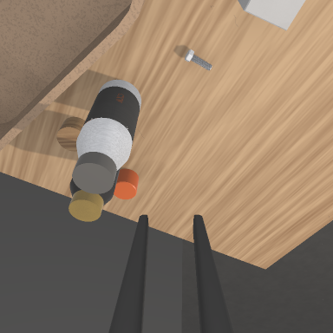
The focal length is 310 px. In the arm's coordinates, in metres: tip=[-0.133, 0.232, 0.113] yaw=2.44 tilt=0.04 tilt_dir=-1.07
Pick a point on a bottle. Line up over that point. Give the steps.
Bottle: pixel (107, 136)
Spot straight below the gripper: (178, 49)
Offset right in the picture ≈ -0.052 m
Offset up in the picture ≈ -0.033 m
Picture right, in the arm's axes = (cos(yaw), sin(yaw)) = (cos(2.44), sin(2.44)) = (-0.764, 0.645)
Picture up, in the arm's axes = (-sin(yaw), cos(yaw)) = (-0.645, -0.764)
Move = offset right × picture right + offset up × picture up = -0.052 × (-0.764, 0.645) + (-0.033) × (-0.645, -0.764) = (0.061, -0.008) m
New position = tip + move = (-0.133, 0.232) + (0.061, -0.008) = (-0.072, 0.224) m
Distance to move = √(0.061² + (-0.008)²) = 0.062 m
Lined up to begin with (within 0.02 m)? 0.062 ≥ 0.02, so no
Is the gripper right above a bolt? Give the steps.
Bolt: pixel (197, 60)
Spot straight below the gripper: (178, 49)
Offset right in the picture ≈ 0.017 m
Offset up in the picture ≈ -0.006 m
Picture right, in the arm's axes = (cos(yaw), sin(yaw)) = (cos(2.44), sin(2.44)) = (-0.764, 0.645)
Picture up, in the arm's axes = (-sin(yaw), cos(yaw)) = (-0.645, -0.764)
Move = offset right × picture right + offset up × picture up = 0.017 × (-0.764, 0.645) + (-0.006) × (-0.645, -0.764) = (-0.009, 0.016) m
New position = tip + move = (-0.133, 0.232) + (-0.009, 0.016) = (-0.142, 0.248) m
Distance to move = √((-0.009)² + 0.016²) = 0.018 m
Lined up (within 0.02 m)? 0.018 < 0.02, so yes
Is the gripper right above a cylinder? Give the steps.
Cylinder: pixel (69, 133)
Spot straight below the gripper: (178, 49)
Offset right in the picture ≈ -0.110 m
Offset up in the picture ≈ -0.079 m
Picture right, in the arm's axes = (cos(yaw), sin(yaw)) = (cos(2.44), sin(2.44)) = (-0.764, 0.645)
Picture up, in the arm's axes = (-sin(yaw), cos(yaw)) = (-0.645, -0.764)
Move = offset right × picture right + offset up × picture up = -0.110 × (-0.764, 0.645) + (-0.079) × (-0.645, -0.764) = (0.135, -0.011) m
New position = tip + move = (-0.133, 0.232) + (0.135, -0.011) = (0.002, 0.221) m
Distance to move = √(0.135² + (-0.011)²) = 0.135 m
Lined up (within 0.02 m)? 0.135 ≥ 0.02, so no
